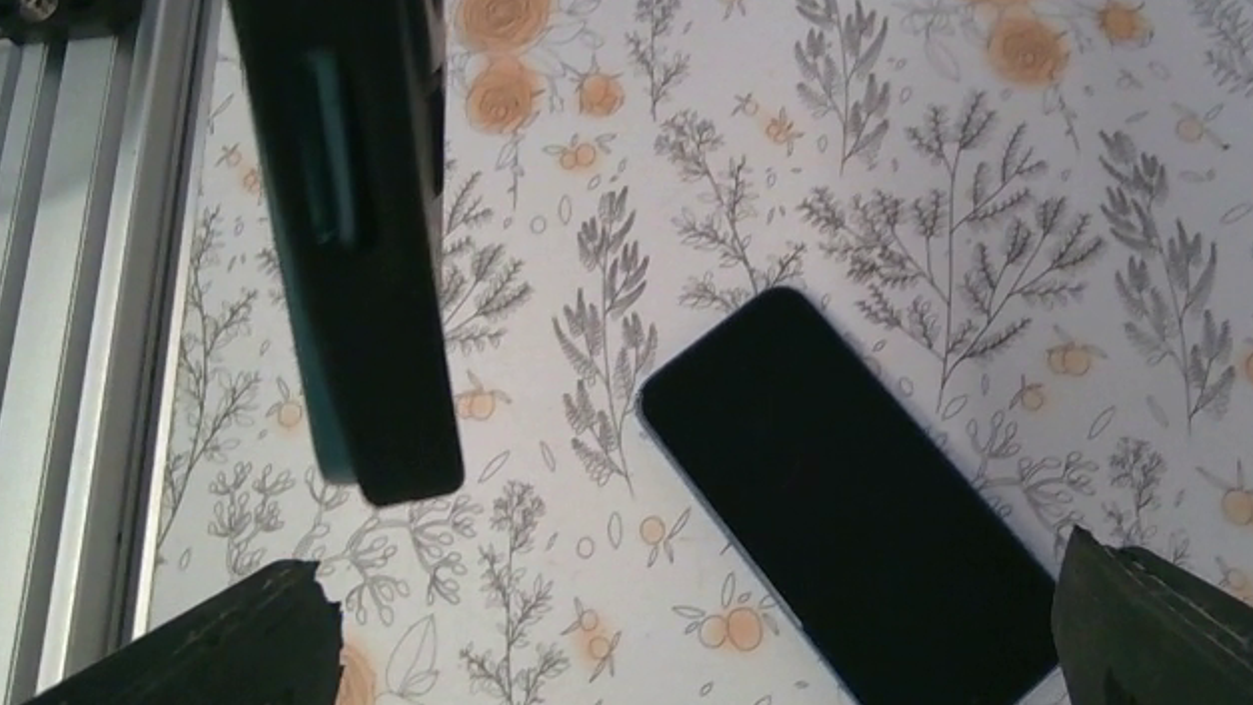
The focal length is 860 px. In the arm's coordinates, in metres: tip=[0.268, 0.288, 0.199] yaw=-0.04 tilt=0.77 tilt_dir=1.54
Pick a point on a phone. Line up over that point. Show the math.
Phone: pixel (912, 588)
Going straight down, the gripper lands at: (727, 597)
Offset right in the picture ~ 0.057 m
Offset up in the picture ~ 0.003 m
Picture right, in the arm's axes = (cos(yaw), sin(yaw)) = (cos(-0.04), sin(-0.04)) = (0.999, -0.040)
Picture up, in the arm's axes = (-sin(yaw), cos(yaw)) = (0.040, 0.999)
Move = offset right * picture right + offset up * picture up = 0.057 * (0.999, -0.040) + 0.003 * (0.040, 0.999) = (0.057, 0.001) m
Target = tip + move = (0.268, 0.288) + (0.057, 0.001) = (0.325, 0.289) m
Length of the move = sqrt(0.057**2 + 0.001**2) = 0.057 m
Lined up already (within 0.02 m)? 0.057 >= 0.02, so no
